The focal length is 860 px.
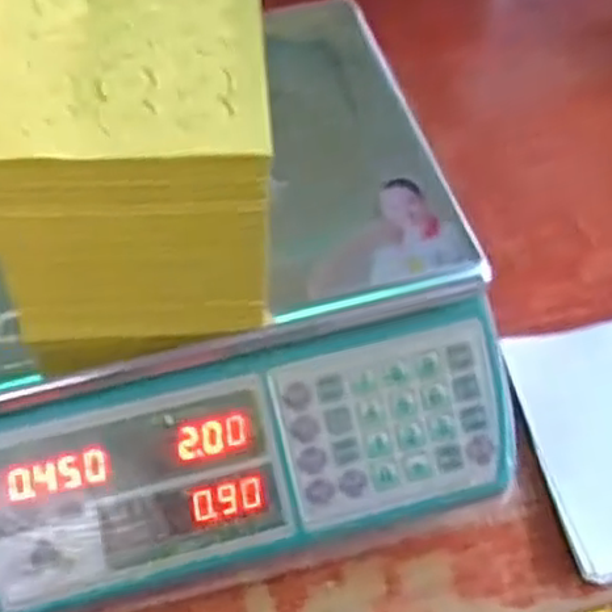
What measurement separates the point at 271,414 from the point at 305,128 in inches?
6.54

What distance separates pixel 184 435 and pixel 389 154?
0.194 metres

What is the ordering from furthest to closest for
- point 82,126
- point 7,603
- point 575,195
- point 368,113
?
1. point 575,195
2. point 368,113
3. point 7,603
4. point 82,126

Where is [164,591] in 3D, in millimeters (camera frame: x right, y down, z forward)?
(-73, 148, 433)

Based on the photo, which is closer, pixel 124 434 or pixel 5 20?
pixel 5 20

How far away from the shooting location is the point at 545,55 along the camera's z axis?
2.214ft

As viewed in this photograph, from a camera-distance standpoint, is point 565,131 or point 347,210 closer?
point 347,210

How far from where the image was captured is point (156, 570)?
42.7 cm

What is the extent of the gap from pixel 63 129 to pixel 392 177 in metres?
0.201

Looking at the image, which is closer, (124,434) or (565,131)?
(124,434)

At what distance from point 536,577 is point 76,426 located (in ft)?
0.859

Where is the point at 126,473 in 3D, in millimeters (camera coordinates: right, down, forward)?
(-91, 85, 425)

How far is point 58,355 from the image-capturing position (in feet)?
1.353

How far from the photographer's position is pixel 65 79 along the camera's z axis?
35.5 centimetres

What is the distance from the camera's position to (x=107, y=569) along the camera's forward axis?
420mm

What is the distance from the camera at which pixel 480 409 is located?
18.16 inches

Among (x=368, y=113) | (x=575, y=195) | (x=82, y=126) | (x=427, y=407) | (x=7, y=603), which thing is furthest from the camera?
(x=575, y=195)

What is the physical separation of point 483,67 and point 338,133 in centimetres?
22.7

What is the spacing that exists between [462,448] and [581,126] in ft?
0.989

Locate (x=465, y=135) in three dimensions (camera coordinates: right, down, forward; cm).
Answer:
(11.5, -12.3, 64.3)

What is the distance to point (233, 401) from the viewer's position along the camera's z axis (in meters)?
0.436

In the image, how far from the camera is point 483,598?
45.9 centimetres

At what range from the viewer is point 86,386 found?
16.73 inches
